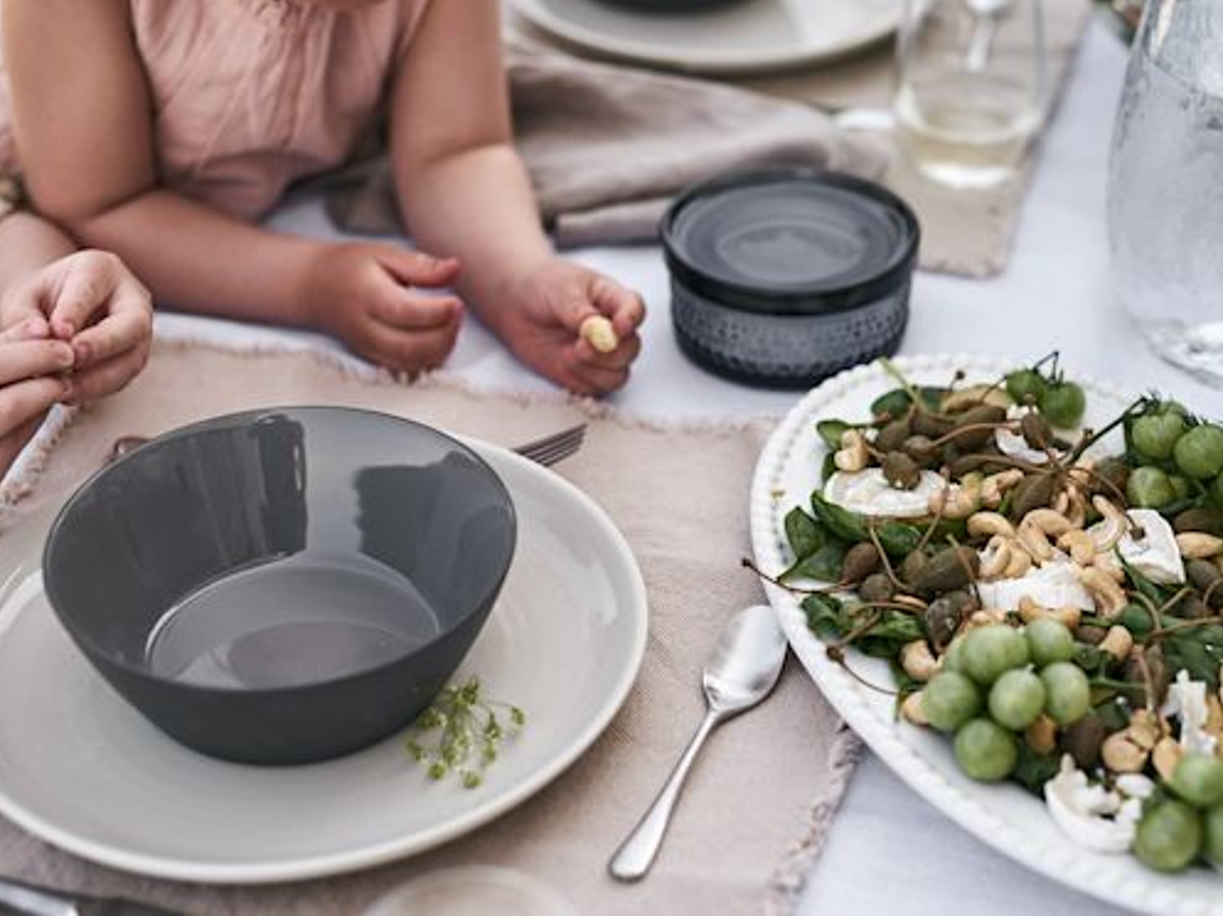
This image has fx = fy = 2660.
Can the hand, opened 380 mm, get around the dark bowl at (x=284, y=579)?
Yes.
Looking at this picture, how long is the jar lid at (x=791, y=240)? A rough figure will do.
I'd say 109 mm.
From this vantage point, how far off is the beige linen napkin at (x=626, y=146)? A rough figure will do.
I'd say 1259 mm.
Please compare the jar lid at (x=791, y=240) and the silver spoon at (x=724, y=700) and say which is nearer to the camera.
It looks like the silver spoon is nearer.
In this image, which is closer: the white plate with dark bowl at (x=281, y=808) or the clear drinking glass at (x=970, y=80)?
Looks like the white plate with dark bowl.
